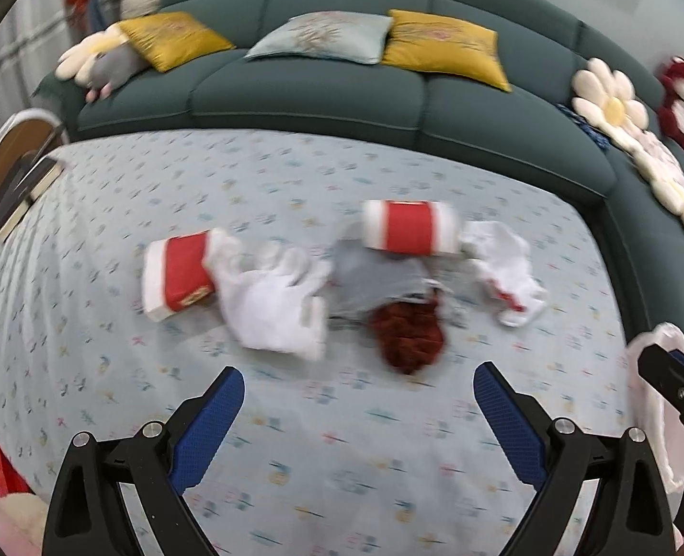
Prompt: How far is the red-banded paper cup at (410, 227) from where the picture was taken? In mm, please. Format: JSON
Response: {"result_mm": 261}

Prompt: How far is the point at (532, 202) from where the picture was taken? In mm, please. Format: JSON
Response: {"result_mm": 364}

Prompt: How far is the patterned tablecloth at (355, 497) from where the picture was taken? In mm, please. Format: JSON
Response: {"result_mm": 170}

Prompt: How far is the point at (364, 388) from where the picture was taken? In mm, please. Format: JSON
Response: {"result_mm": 219}

